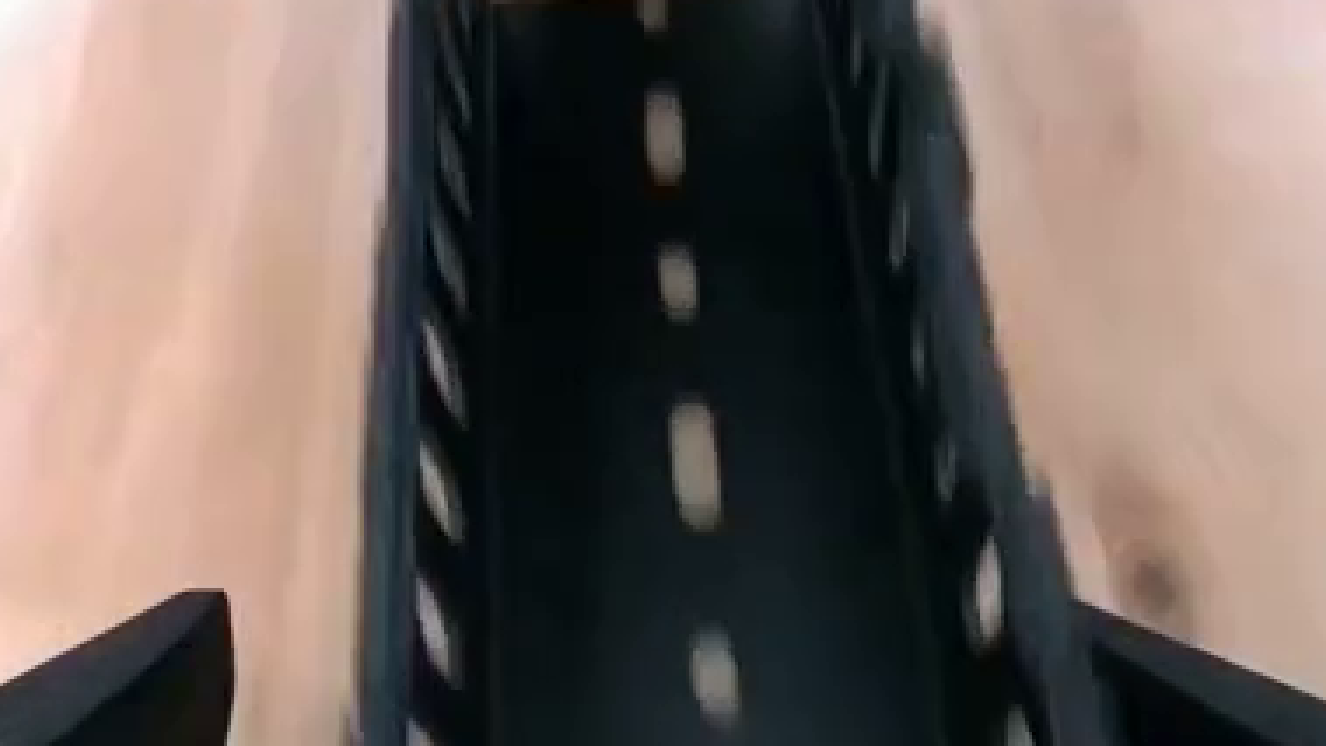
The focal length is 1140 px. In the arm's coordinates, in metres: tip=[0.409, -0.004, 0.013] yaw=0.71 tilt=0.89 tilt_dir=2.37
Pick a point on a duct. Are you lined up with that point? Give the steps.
Duct: pixel (690, 513)
Where the gripper would land if lowered straight down: (650, 689)
Gap right in the picture ≈ 0.005 m
Gap up in the picture ≈ 0.020 m
Picture right, in the arm's axes = (cos(yaw), sin(yaw)) = (cos(0.71), sin(0.71)) = (0.758, 0.652)
Picture up, in the arm's axes = (-sin(yaw), cos(yaw)) = (-0.652, 0.758)
Move = gap right × picture right + gap up × picture up = 0.005 × (0.758, 0.652) + 0.020 × (-0.652, 0.758) = (-0.009, 0.018) m
Goal = tip + move = (0.409, -0.004) + (-0.009, 0.018) = (0.400, 0.014) m
Length of the move = √((-0.009)² + 0.018²) = 0.02012 m
Lined up (within 0.02 m)? 0.02012 ≥ 0.02, so no
